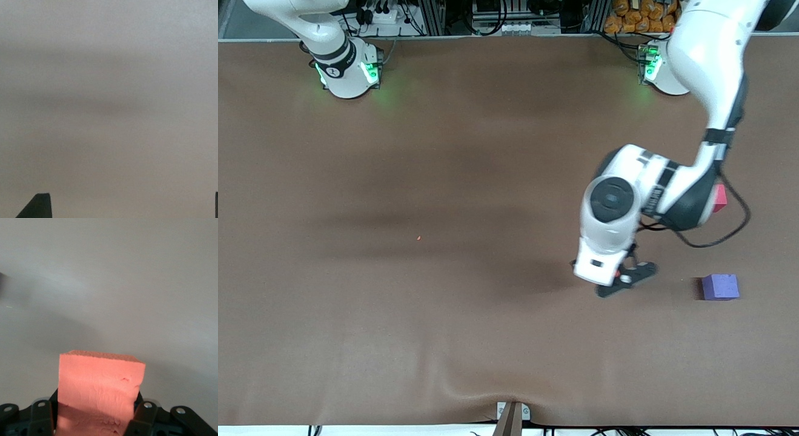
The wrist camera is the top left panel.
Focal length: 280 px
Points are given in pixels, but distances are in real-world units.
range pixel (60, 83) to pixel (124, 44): 15 cm
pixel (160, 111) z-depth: 58 cm
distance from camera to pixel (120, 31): 55 cm
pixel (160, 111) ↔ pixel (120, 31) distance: 18 cm
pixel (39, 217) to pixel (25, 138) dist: 52 cm
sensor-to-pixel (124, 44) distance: 55 cm
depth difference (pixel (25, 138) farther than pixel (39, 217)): 50 cm
